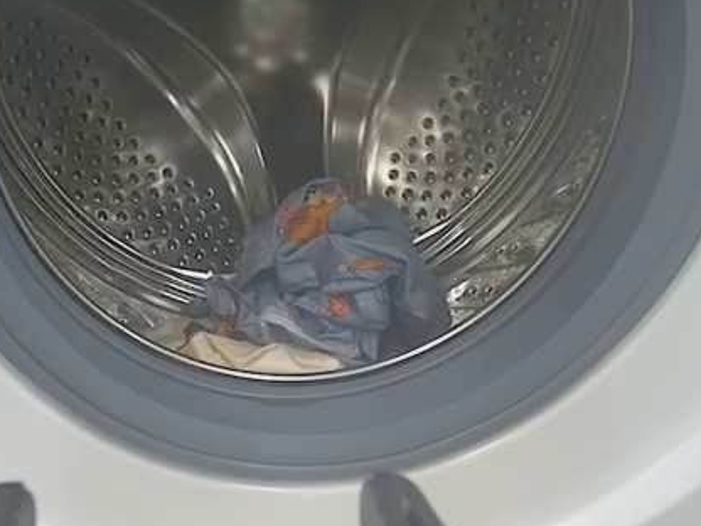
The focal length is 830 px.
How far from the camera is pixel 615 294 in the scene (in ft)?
1.162

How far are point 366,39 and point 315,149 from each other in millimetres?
87

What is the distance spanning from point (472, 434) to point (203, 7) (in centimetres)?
37.7

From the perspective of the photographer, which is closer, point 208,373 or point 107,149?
point 208,373

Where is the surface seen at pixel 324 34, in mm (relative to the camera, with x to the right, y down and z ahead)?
(-21, -167, 625)

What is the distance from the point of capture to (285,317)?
502mm

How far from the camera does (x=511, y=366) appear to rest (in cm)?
36.9

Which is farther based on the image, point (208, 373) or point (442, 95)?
point (442, 95)

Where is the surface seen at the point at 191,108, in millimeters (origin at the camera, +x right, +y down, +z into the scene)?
(-119, -114, 613)

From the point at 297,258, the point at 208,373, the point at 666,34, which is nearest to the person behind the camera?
the point at 666,34

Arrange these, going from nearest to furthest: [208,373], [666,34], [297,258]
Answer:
[666,34] → [208,373] → [297,258]

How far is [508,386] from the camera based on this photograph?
1.211 ft

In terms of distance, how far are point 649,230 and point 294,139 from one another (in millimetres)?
350

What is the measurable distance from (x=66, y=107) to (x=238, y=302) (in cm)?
19.0

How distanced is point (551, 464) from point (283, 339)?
0.581ft

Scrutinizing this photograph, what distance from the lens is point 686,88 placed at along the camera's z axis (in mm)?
321

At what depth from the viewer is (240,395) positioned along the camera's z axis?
0.393 meters

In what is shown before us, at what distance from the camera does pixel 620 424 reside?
0.382 meters

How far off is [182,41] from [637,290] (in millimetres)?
384

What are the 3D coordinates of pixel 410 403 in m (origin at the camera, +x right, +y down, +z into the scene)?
(0.028, 0.066, 0.380)

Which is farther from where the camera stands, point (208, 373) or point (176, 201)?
point (176, 201)

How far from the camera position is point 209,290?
0.545m

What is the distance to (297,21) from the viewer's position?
2.029 ft
